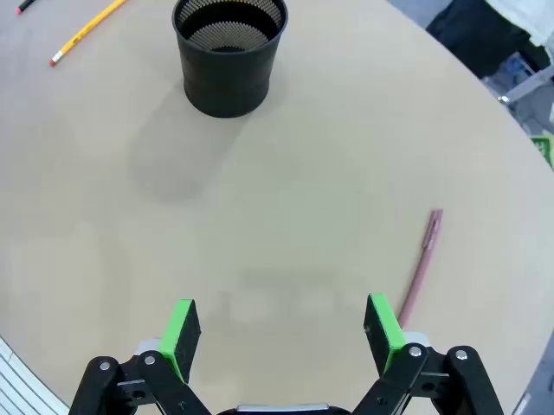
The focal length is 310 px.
> Tell me the distance from the viewpoint to the point at (366, 261). Round it.
28 centimetres
> Tell me the distance from the viewpoint to the point at (104, 69). Round it.
27 centimetres
> Tell me the distance from the viewpoint to the point at (133, 169). Round it.
26 centimetres
> Tell me the distance from the viewpoint to the point at (75, 248). Round it.
24 centimetres
